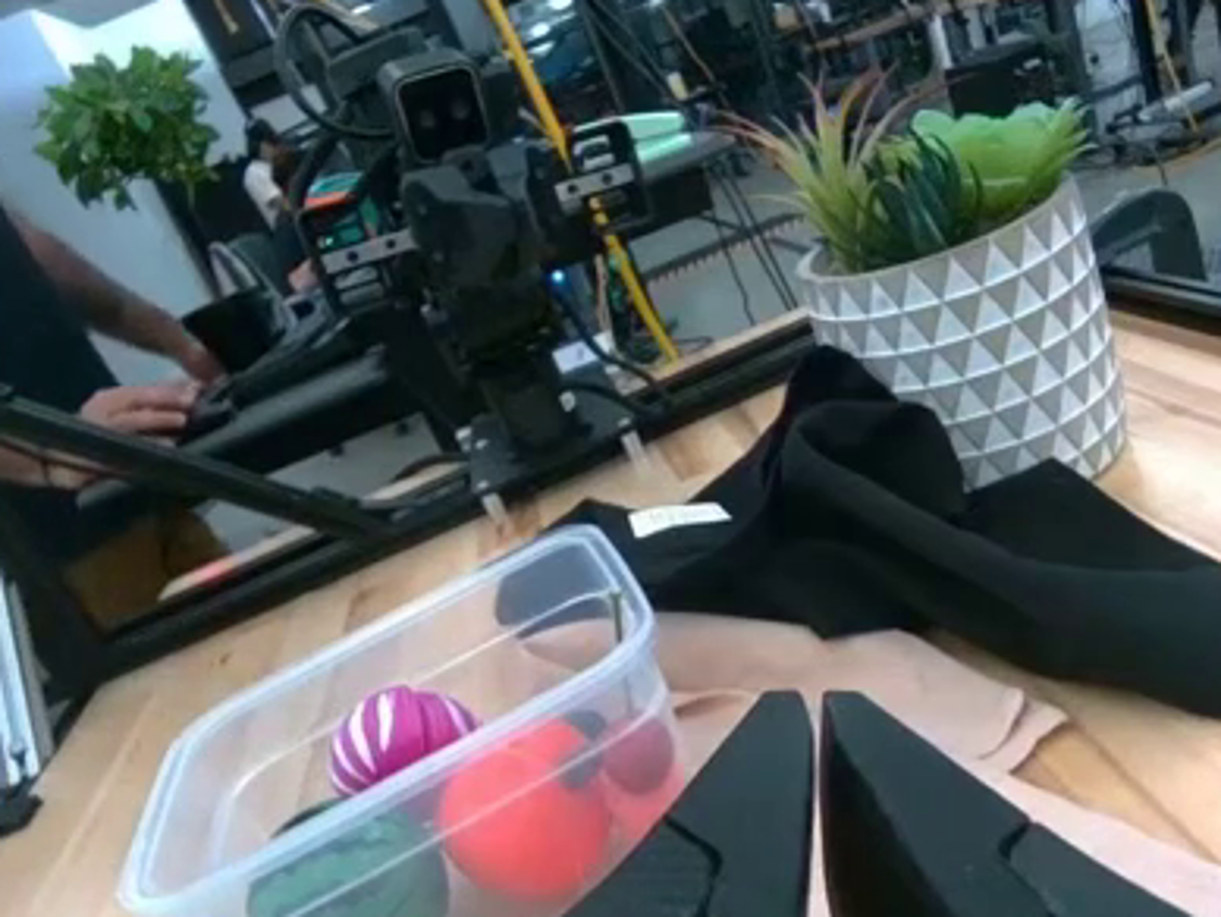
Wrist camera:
which farther the red fruit at x=528, y=843 vs the small white sewn-in tag at x=654, y=519: small white sewn-in tag
the red fruit at x=528, y=843 real width (cm): 4.8
